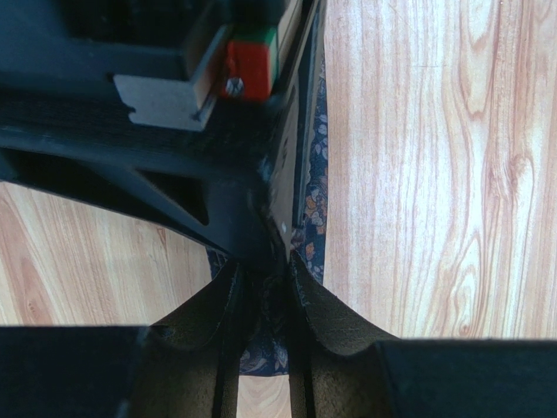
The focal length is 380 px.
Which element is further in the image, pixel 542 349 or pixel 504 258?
pixel 504 258

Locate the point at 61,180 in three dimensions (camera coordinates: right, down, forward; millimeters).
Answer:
(-50, -7, 87)

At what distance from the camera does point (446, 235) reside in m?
0.156

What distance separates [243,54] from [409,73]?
108mm

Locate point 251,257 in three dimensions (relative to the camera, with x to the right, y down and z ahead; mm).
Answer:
(-8, 14, 112)

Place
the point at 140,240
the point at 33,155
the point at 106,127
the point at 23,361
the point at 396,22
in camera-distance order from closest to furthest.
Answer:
the point at 23,361 → the point at 106,127 → the point at 33,155 → the point at 396,22 → the point at 140,240

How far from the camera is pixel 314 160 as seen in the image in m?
0.145

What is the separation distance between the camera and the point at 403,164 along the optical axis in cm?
14.8

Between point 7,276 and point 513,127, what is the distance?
21.7cm

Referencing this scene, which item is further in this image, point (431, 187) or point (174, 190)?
point (431, 187)

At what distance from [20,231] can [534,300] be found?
221 millimetres

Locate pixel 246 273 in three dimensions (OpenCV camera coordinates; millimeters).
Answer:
(-10, 21, 123)

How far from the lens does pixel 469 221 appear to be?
155mm

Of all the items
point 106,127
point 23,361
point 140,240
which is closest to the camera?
point 23,361

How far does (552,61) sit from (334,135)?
0.081 meters

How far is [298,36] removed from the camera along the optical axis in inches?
2.51

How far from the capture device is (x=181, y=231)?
0.332ft

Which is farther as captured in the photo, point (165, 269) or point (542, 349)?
point (165, 269)

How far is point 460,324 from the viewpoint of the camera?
6.62 inches

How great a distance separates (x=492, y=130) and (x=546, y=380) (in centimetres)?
13.3

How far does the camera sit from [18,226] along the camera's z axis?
6.17 inches

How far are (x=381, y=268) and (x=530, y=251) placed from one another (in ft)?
0.200

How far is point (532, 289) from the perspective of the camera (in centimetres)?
16.3
